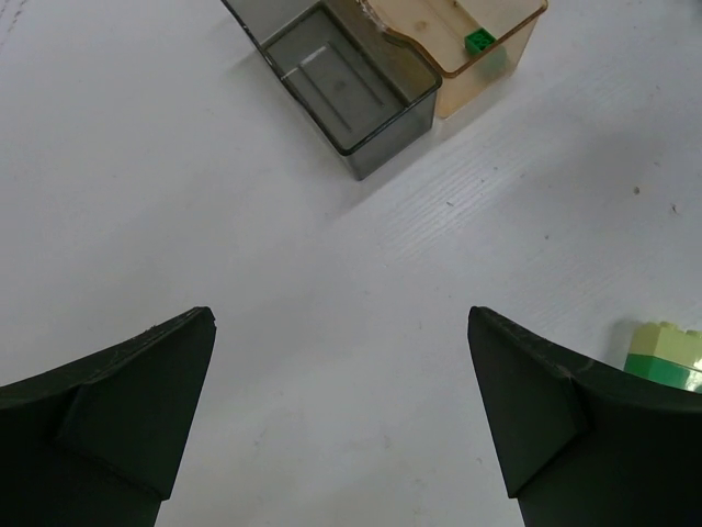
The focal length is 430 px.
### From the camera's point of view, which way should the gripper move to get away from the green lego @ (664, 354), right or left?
left

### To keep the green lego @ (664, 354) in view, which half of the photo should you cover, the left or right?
left

